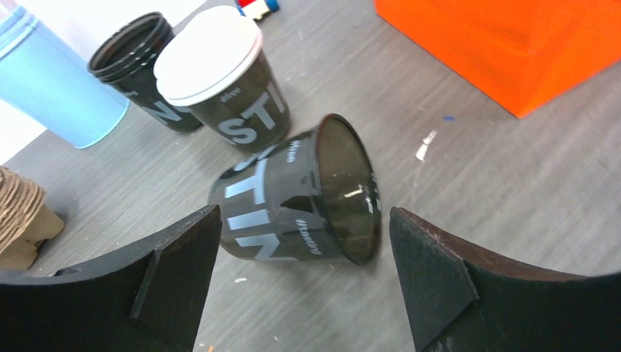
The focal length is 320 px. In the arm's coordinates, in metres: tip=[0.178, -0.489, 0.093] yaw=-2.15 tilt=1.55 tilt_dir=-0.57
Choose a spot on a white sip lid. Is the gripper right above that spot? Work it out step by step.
White sip lid: at (210, 54)
Where the gripper would land: (309, 221)
Error right in the image: about -0.060 m
Error up in the image: about 0.126 m
Image right, in the arm's axes = (cos(yaw), sin(yaw)) = (cos(-2.15), sin(-2.15)) = (-0.547, -0.837)
Image up, in the arm's axes = (-sin(yaw), cos(yaw)) = (0.837, -0.547)
Move = error right * image right + error up * image up = -0.060 * (-0.547, -0.837) + 0.126 * (0.837, -0.547) = (0.138, -0.019) m
New position = tip + move = (0.178, -0.489) + (0.138, -0.019) = (0.316, -0.508) m
Length of the move = sqrt(0.138^2 + (-0.019)^2) = 0.139 m
Lined up (within 0.02 m)? 0.139 >= 0.02, so no
